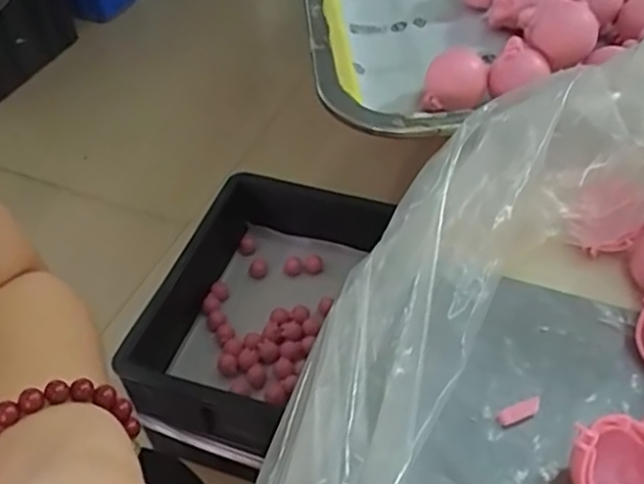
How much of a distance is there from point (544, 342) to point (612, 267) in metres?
0.047

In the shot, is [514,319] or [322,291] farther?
[322,291]

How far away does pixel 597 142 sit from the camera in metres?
0.250

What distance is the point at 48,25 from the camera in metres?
1.653

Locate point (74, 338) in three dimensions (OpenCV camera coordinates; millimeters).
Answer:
(-111, 43, 295)

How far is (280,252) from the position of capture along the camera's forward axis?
110.9cm

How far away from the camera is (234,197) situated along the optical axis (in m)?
1.117

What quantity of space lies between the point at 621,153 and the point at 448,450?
0.418 feet

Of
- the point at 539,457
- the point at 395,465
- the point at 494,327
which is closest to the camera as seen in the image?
the point at 395,465

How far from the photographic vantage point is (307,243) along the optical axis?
1.132m

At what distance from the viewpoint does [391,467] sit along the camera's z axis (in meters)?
0.184

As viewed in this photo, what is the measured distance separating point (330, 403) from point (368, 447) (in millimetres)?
20

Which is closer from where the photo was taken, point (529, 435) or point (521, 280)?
point (529, 435)

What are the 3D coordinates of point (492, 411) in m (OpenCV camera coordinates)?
(0.057, 0.056, 0.218)

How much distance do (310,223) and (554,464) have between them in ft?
2.956

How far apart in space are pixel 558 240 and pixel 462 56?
0.378ft

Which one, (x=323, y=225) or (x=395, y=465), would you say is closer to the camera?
(x=395, y=465)

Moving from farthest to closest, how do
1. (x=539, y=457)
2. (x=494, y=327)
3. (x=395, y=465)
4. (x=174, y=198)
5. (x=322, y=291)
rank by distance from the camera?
(x=174, y=198)
(x=322, y=291)
(x=494, y=327)
(x=539, y=457)
(x=395, y=465)

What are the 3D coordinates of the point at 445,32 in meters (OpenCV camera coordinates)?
(0.070, -0.119, 0.375)

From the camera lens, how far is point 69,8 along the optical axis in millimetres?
1646

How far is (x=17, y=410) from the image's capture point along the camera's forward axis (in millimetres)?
213

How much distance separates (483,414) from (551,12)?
0.222m

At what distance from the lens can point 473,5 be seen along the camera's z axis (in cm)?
39.8
